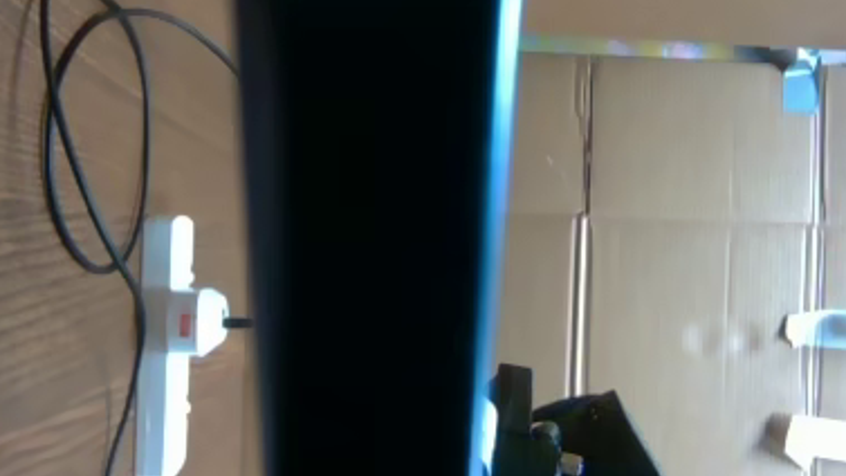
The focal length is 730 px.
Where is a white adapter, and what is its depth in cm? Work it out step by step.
Position in the image: (187, 313)
Edges: (174, 475), (188, 218)
Size in the image = sqrt((188 - 174)^2 + (475 - 218)^2) = 257 px
True size: about 20.7 cm
Depth = focal length * true size / size in the image = 730 * 20.7 / 257 = 58.8 cm
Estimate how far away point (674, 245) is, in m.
0.949
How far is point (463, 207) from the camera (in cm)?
5.0
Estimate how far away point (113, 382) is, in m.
0.512
